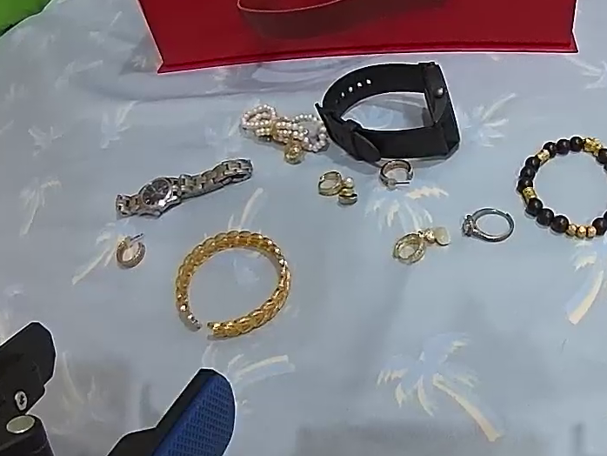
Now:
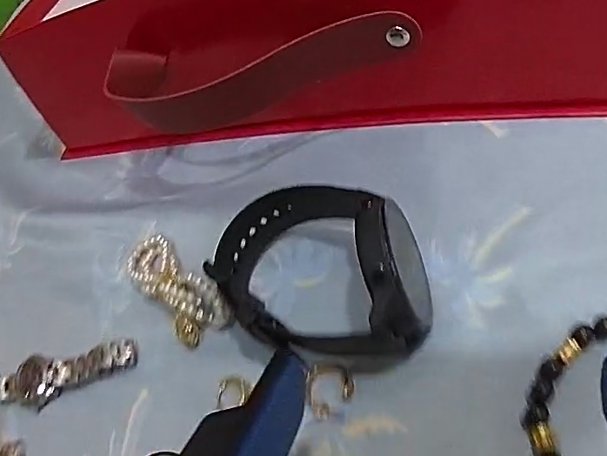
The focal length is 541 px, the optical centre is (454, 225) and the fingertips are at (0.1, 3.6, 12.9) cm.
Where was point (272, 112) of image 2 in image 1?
[339, 41]
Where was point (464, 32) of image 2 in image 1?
out of view
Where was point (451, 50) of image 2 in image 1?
[463, 6]
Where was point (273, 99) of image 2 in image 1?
[347, 27]
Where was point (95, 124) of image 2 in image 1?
[195, 45]
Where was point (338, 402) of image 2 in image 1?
[403, 180]
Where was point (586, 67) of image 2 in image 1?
[550, 21]
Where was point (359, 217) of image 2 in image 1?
[424, 72]
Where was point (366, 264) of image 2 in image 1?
[430, 91]
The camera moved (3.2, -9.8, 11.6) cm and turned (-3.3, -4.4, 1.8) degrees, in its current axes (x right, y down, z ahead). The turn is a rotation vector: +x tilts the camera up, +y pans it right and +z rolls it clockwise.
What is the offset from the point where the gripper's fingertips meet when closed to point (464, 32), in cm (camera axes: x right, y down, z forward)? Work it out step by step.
Same point in image 1: out of view, so can't triangulate
Estimated depth: about 20.9 cm
Right of the camera: about 0.4 cm
Down from the camera: about -7.8 cm
Offset = (right, down, depth) - fingertips = (0.4, -7.8, 20.9) - (0.1, 3.6, 12.9) = (0.3, -11.4, 8.0) cm
Between the fingers? no
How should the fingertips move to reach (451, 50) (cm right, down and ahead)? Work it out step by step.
Same point in image 1: (463, 6)
Lens distortion: too large to triangulate
Estimated depth: about 21.7 cm
Right of the camera: about -0.1 cm
Down from the camera: about -7.3 cm
Offset = (right, down, depth) - fingertips = (-0.1, -7.3, 21.7) - (0.1, 3.6, 12.9) = (-0.2, -10.9, 8.8) cm
Between the fingers? no
